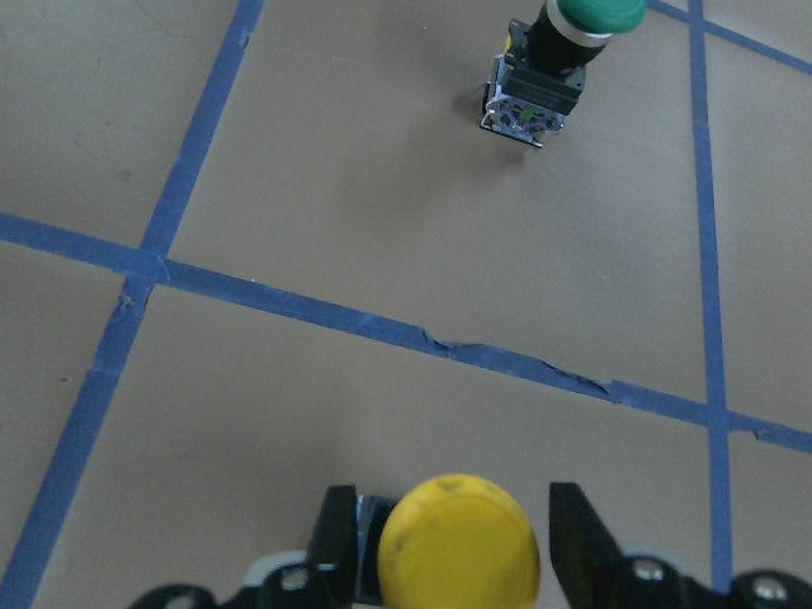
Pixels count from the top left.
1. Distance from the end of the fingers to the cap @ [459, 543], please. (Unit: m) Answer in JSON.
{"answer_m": 0.022}
